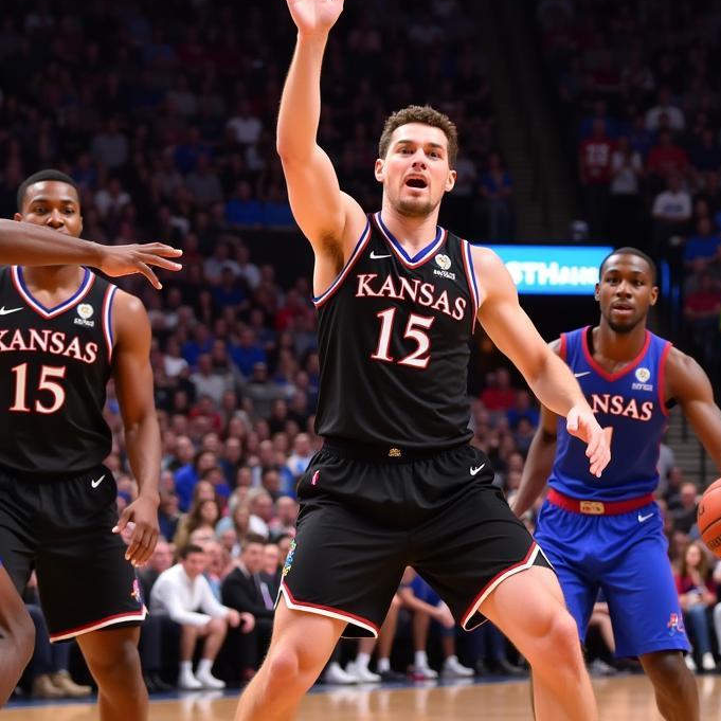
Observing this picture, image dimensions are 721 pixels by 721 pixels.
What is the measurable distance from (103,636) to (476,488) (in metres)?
1.80

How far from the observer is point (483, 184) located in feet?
142

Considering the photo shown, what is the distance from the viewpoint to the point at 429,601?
1198 inches

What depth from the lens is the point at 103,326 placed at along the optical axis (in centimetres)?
1211

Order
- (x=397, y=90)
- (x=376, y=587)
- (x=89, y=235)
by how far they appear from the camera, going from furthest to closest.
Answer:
(x=397, y=90) → (x=89, y=235) → (x=376, y=587)

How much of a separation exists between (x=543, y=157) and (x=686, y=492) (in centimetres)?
1402

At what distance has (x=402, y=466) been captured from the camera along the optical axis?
1048 centimetres

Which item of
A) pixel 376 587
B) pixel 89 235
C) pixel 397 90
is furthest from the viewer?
pixel 397 90

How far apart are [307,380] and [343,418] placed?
2566 centimetres

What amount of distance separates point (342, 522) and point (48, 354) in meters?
1.89

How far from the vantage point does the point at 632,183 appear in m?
43.6

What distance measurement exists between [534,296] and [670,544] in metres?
7.71

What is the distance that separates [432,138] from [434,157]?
64 millimetres

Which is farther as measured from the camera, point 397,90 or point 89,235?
point 397,90

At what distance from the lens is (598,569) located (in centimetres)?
1324

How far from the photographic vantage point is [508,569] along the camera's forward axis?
10308 millimetres

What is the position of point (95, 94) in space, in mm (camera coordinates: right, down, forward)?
(-3206, -3219, 42460)

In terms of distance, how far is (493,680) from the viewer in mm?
30560

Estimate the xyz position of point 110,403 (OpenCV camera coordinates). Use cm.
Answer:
(-226, 39, 3168)

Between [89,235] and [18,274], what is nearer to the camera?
[18,274]

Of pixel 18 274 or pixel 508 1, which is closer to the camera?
pixel 18 274

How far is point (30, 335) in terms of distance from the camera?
39.2 ft

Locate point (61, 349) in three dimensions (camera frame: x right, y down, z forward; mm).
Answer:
(-1019, -36, 11966)
